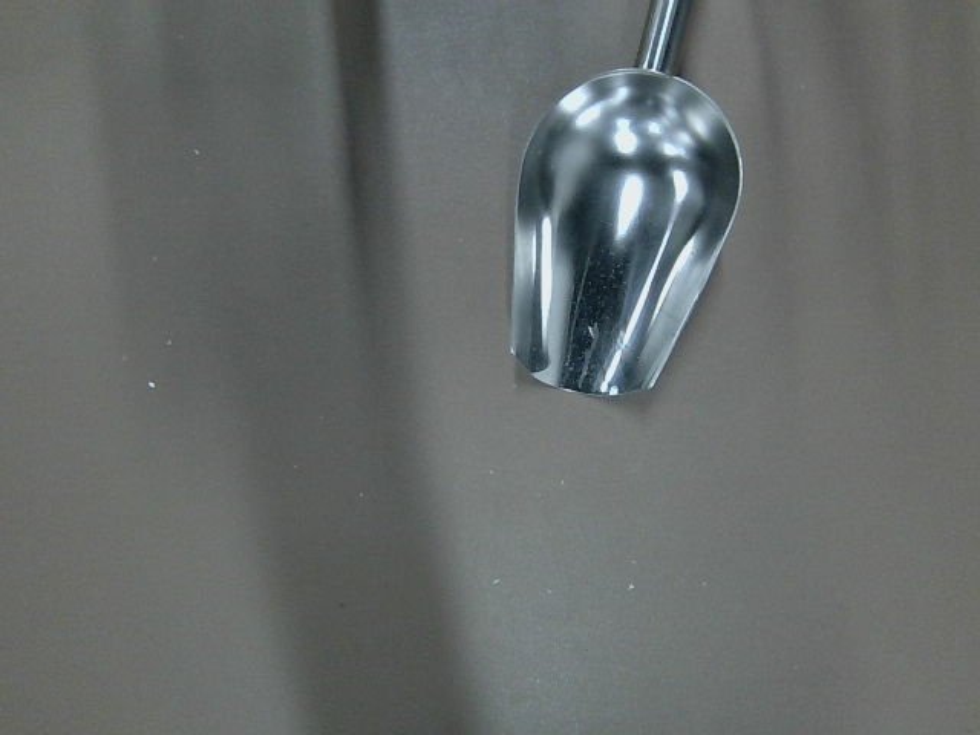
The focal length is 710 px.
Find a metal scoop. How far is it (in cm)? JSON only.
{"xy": [627, 230], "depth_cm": 31.2}
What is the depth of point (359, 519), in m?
0.354
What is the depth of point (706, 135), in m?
0.301
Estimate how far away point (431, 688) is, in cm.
35.6
